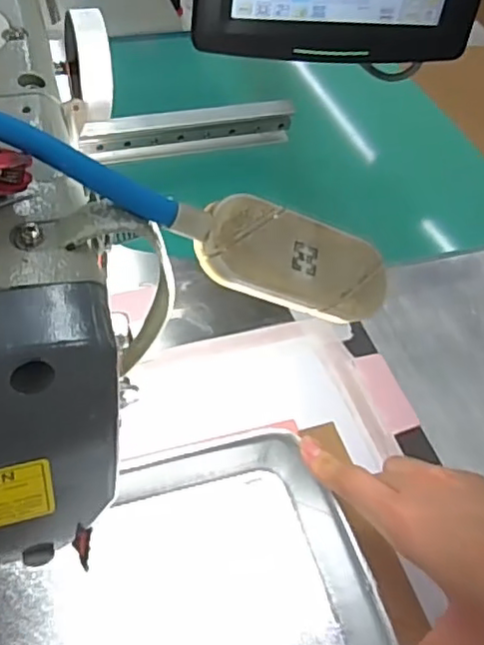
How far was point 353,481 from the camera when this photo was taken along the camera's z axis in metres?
0.35

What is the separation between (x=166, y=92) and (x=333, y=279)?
51.5 cm

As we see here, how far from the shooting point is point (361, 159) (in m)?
0.70

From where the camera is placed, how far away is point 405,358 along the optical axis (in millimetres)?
499

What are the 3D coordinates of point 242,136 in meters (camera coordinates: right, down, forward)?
(0.000, -0.178, 0.572)

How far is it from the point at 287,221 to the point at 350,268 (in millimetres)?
31

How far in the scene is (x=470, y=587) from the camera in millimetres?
298

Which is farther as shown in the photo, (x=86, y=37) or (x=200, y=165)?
(x=200, y=165)

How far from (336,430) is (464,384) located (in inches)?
4.26

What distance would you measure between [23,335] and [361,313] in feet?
0.39

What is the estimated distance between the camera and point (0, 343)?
0.545ft

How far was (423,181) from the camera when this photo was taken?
2.288 ft

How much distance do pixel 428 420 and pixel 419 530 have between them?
176 millimetres

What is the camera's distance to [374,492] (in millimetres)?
332

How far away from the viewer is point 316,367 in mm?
480

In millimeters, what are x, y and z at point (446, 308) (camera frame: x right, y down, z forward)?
(161, -18, 533)

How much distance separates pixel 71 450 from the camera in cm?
20.9

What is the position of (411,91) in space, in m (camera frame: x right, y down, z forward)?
(0.188, -0.263, 0.689)

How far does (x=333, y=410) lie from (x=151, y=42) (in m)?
0.43

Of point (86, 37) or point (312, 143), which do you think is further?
point (312, 143)
